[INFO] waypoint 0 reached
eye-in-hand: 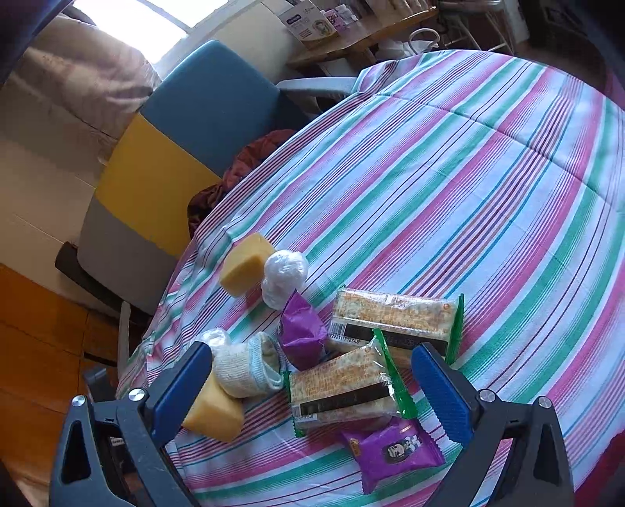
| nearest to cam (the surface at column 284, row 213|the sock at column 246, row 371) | the sock at column 246, row 371 |
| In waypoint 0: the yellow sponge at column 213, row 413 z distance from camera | 0.182m |
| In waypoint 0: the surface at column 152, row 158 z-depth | 0.634m |
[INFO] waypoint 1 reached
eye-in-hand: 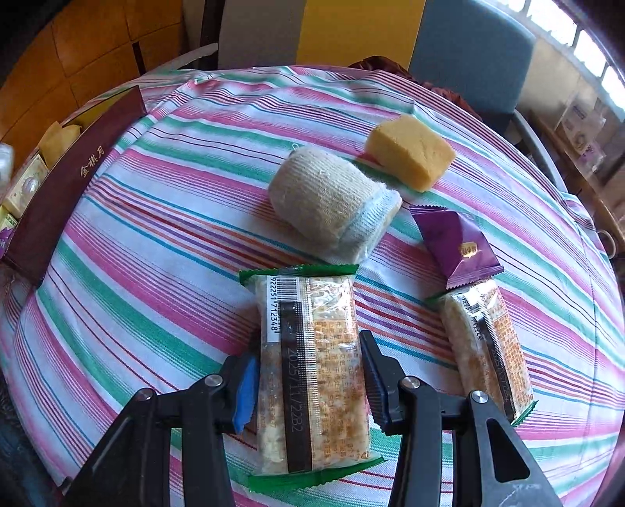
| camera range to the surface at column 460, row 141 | 0.219m |
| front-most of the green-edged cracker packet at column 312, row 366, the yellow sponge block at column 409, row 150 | the green-edged cracker packet |
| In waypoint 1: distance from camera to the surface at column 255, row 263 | 0.137m |
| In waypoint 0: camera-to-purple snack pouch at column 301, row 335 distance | 0.182m |
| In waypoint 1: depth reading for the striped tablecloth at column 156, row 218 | 0.147m |
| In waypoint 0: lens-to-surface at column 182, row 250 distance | 0.863m |
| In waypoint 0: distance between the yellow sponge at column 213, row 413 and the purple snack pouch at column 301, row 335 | 0.118m |
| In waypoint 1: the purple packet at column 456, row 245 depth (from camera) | 0.121m |
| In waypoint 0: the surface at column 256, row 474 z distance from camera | 0.178m |
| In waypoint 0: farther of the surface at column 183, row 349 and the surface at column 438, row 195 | the surface at column 183, row 349 |
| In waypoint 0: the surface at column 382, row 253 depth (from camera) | 0.203m |
